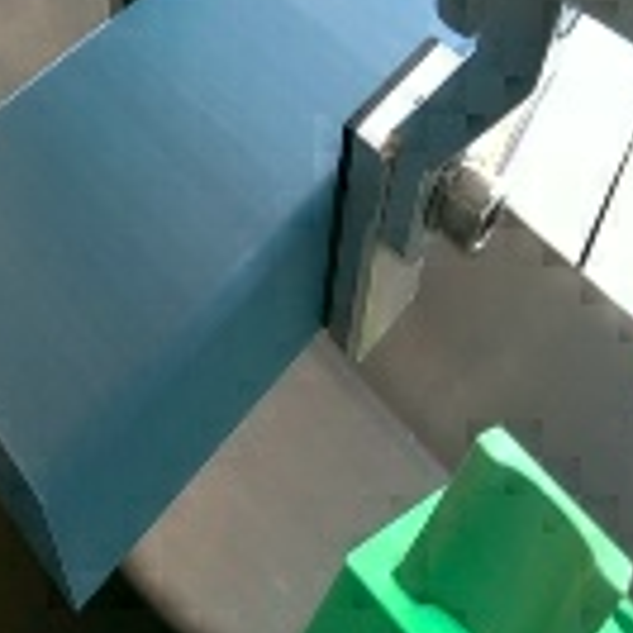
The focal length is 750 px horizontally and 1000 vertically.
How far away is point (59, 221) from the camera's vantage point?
0.10 meters

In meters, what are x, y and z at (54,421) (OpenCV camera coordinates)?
(-0.033, 0.010, 0.091)

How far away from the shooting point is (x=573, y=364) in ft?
1.82

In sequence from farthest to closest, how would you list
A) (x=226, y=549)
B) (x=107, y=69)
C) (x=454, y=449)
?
1. (x=454, y=449)
2. (x=226, y=549)
3. (x=107, y=69)

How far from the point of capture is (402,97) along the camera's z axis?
0.11m

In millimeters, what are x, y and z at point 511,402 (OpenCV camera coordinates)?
(141, 47, 564)

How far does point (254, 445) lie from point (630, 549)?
0.28 metres

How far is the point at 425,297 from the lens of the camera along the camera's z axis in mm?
594

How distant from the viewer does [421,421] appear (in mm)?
582

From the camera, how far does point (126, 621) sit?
172mm

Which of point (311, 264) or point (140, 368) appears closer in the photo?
point (140, 368)

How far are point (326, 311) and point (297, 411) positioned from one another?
0.34 metres

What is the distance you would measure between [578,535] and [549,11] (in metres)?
0.20

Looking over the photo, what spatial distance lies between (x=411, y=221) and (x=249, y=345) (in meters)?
0.03

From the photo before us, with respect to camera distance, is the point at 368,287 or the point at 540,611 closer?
the point at 368,287

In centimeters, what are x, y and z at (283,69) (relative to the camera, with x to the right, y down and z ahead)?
(-0.6, -3.0, 12.0)

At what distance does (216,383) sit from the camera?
0.11 m

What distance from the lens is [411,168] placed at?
0.369 feet

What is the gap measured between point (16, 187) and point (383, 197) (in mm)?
54

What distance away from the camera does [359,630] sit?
10.36 inches

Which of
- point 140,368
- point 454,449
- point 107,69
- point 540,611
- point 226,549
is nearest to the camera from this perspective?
point 140,368

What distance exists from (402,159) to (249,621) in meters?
0.22
